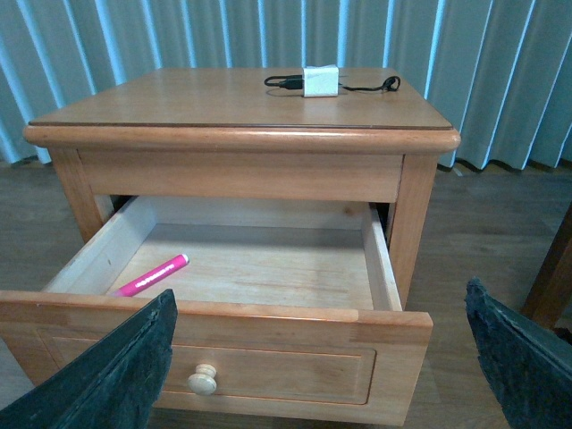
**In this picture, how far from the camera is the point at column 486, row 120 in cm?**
146.5 centimetres.

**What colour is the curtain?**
The curtain is light blue.

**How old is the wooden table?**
I can't tell the table's age from the photo.

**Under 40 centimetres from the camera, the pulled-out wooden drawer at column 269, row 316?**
Yes.

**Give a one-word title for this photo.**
Drawer

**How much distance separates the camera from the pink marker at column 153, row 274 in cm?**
46.2 centimetres.

